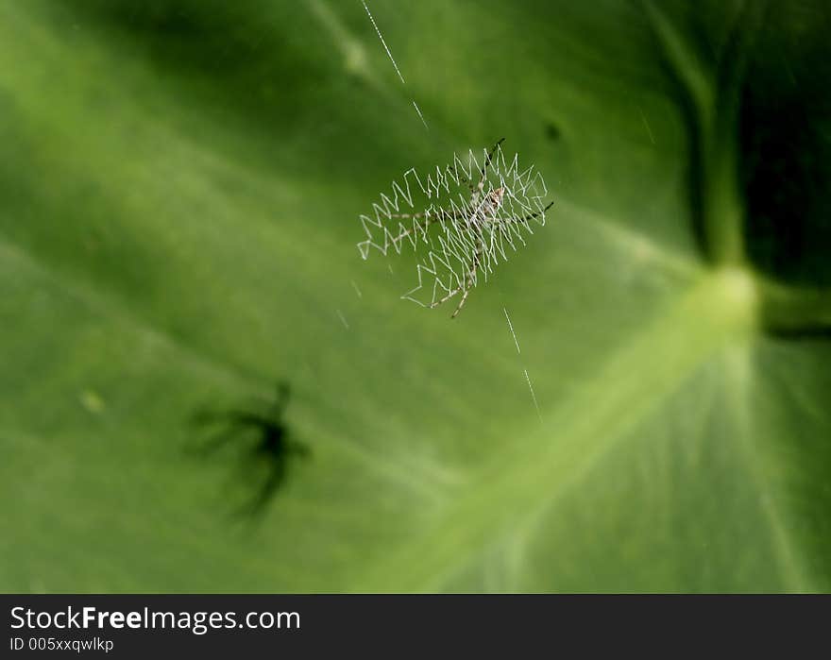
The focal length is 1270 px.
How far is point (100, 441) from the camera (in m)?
0.175
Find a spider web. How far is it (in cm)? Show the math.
Position in the image: (456, 220)
Opposite edges: (364, 258), (543, 184)
Apparent size = √((543 - 364)² + (258 - 184)²) = 194 px
Real size ≈ 2.6 cm
Distance from the camera = focal length × real size / apparent size = 1270 × 2.6 / 194 = 17.0 cm
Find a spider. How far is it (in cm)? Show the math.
Position in the image: (467, 227)
Opposite edges: (430, 306), (503, 138)
Apparent size = √((503 - 430)² + (306 - 138)²) = 183 px
Real size ≈ 2.4 cm
Distance from the camera = focal length × real size / apparent size = 1270 × 2.4 / 183 = 16.7 cm
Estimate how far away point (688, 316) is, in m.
0.176
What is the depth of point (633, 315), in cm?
17.6
